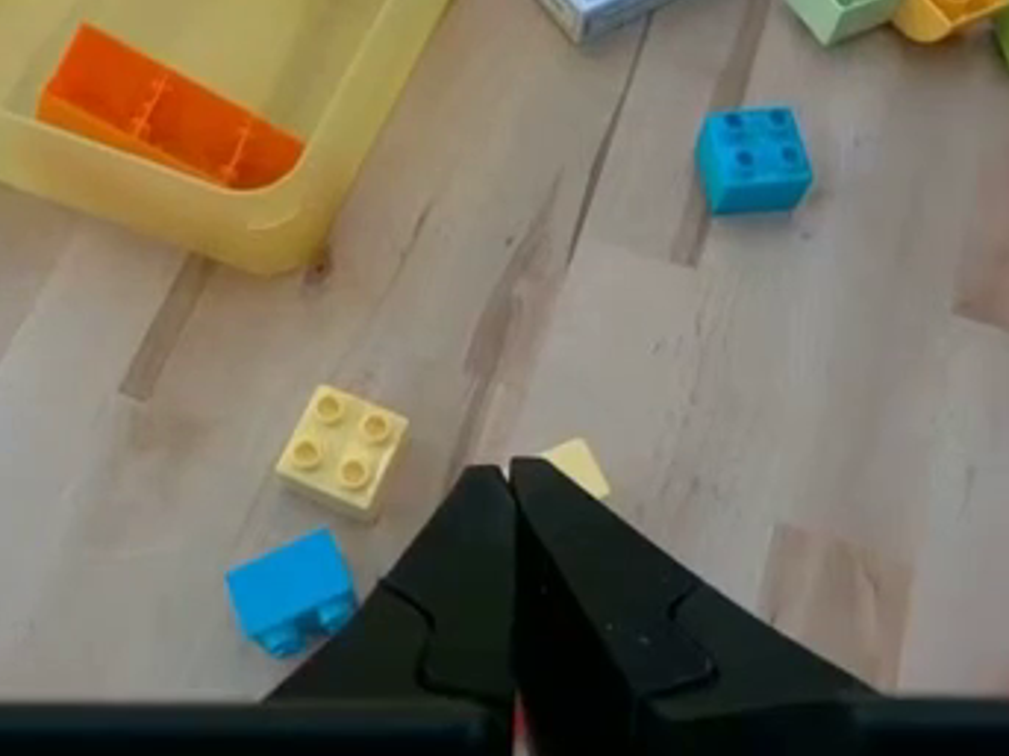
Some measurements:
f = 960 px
After the wrist spins the camera half a turn around its viewing axis, where would the orange block near (163, 104) be relative to the yellow block near (348, 442): left or right? -> right
If you tore the picture into two strips with a vertical tear separating the yellow block near (348, 442) from the orange block near (163, 104), which strip would the yellow block near (348, 442) be on, the left or right strip? -> right
If this image were projected onto a see-through screen, is the blue block near (289, 589) on the right or left for viewers on the projector's side? -> left
